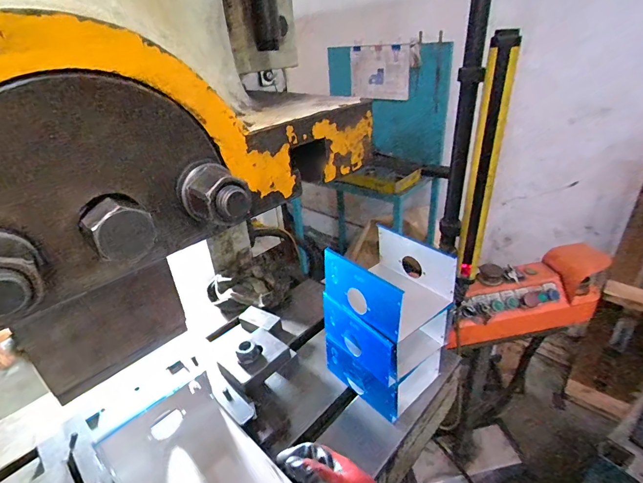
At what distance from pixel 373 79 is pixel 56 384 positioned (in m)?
1.627

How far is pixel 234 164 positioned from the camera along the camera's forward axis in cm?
23.9

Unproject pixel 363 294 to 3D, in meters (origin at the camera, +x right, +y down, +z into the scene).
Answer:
(0.058, 0.073, 0.486)

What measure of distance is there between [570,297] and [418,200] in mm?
900

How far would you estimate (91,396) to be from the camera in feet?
1.979

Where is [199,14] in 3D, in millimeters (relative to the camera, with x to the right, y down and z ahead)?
(-86, -160, 249)

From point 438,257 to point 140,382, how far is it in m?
0.508

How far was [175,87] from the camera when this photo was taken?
197 mm

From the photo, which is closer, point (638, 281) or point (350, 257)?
point (638, 281)

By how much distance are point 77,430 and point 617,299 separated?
5.297 feet

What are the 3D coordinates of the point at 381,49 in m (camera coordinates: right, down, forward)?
(0.260, -0.828, 1.527)

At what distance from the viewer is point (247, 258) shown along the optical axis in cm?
86.5

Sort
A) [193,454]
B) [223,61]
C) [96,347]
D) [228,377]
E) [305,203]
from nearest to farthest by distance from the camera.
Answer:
[223,61] < [96,347] < [193,454] < [228,377] < [305,203]

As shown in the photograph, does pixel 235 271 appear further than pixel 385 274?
Yes

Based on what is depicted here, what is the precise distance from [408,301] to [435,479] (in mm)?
1070

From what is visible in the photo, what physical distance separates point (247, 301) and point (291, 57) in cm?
49.5

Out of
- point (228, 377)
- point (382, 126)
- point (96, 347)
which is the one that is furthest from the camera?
point (382, 126)

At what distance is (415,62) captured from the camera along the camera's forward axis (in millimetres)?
1445

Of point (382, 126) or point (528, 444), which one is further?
point (382, 126)

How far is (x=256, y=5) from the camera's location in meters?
0.430

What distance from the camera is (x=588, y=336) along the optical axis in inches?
63.35

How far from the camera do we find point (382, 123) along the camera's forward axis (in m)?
1.767

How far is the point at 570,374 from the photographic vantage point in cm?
163.0
